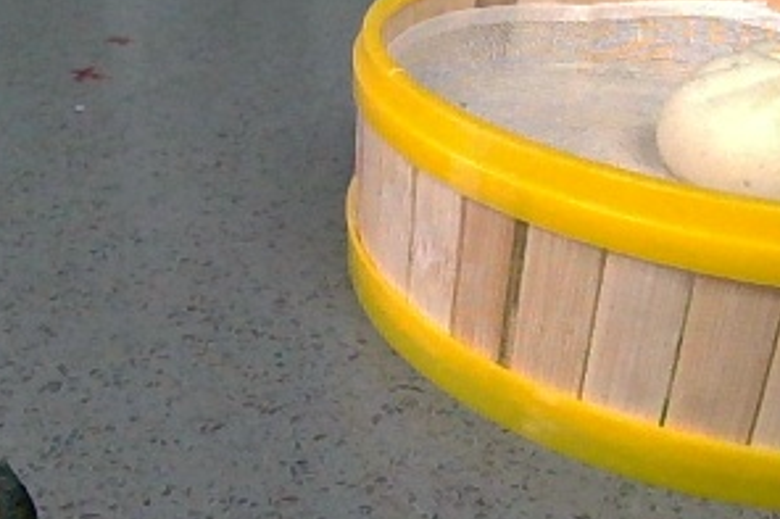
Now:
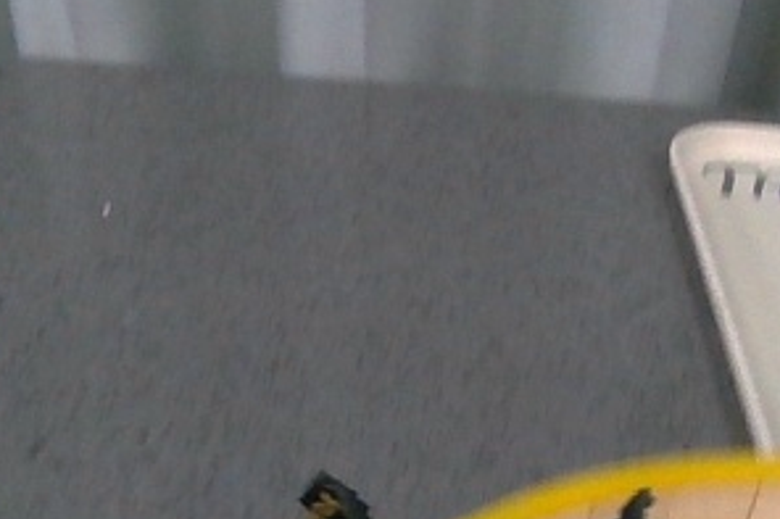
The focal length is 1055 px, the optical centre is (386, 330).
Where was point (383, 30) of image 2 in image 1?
out of view
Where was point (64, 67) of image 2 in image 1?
out of view
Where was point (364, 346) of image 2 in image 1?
hidden
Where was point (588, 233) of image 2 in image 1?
out of view
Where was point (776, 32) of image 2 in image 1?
out of view
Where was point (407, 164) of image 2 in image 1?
out of view
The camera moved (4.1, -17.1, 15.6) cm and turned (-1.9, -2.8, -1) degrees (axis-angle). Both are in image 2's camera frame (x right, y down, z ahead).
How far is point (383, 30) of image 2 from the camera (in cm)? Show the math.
Same point in image 1: out of view, so can't triangulate
Depth by eye ≈ 55.4 cm
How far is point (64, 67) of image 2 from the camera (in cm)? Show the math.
Same point in image 1: out of view, so can't triangulate
Depth by eye ≈ 58.3 cm
